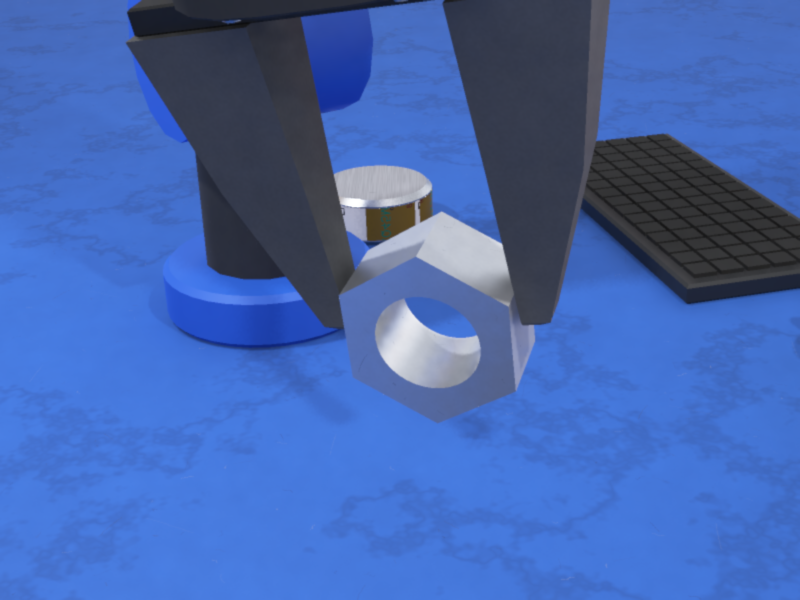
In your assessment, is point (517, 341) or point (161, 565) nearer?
point (517, 341)

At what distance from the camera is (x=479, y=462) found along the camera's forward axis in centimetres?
61.4

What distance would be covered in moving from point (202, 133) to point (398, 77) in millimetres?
1082

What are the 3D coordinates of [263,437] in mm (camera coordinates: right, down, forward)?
(-73, 73, 643)

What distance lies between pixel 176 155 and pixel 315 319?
1.346 feet

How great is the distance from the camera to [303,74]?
0.844 feet

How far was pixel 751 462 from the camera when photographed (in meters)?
0.606

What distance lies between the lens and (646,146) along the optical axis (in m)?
1.016

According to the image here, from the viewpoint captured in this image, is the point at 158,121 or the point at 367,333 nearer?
the point at 367,333

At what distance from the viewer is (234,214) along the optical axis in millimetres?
729

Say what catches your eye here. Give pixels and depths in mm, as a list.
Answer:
- keyboard (691, 220): 860 mm

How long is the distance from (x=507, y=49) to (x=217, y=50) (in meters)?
0.059

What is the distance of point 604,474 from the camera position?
0.600 meters

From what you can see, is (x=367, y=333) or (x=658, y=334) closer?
(x=367, y=333)

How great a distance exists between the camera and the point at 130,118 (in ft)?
3.946

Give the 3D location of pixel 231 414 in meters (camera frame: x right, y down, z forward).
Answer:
(-0.093, 0.063, 0.666)

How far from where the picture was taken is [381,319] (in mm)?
271

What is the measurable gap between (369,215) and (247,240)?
153mm
